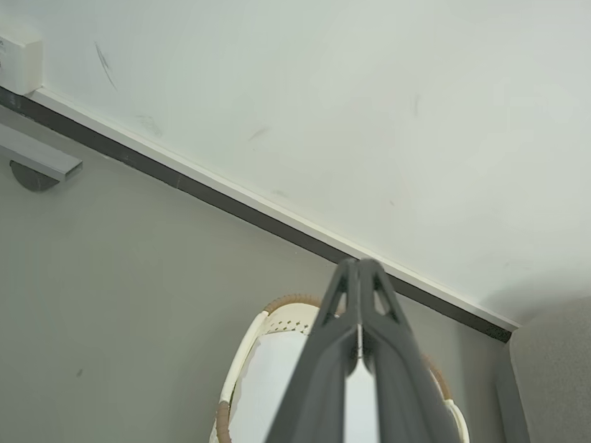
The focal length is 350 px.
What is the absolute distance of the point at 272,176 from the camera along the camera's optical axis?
2.246ft

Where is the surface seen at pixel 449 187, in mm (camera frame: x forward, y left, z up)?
(608, -280, 64)

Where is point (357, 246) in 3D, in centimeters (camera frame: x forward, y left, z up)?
(73.4, -13.3, -5.3)

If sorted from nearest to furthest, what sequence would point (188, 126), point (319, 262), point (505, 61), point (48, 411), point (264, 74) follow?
point (48, 411)
point (505, 61)
point (264, 74)
point (188, 126)
point (319, 262)

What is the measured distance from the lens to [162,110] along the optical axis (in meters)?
0.658

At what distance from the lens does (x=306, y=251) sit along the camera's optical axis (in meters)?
0.764

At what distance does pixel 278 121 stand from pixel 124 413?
1.561 ft

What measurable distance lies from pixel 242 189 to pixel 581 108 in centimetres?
59.5

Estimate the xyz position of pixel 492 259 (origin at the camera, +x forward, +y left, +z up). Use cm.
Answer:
(67.9, -41.0, -7.8)

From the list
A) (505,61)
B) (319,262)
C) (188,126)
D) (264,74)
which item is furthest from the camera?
(319,262)

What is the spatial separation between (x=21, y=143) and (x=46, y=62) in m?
0.169

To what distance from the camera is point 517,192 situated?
582mm

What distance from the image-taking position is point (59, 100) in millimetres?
684

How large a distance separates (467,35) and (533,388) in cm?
58.6

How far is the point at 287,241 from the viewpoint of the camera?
764mm

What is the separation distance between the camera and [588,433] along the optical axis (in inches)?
16.49

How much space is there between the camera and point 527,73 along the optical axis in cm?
47.6

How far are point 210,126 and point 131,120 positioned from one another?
0.149 metres

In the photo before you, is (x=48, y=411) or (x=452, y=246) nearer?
(x=48, y=411)

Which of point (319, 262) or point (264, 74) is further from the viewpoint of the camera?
point (319, 262)

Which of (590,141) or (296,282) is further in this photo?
(296,282)

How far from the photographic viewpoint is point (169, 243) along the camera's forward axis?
25.68 inches

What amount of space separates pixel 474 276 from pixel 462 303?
7.9 centimetres
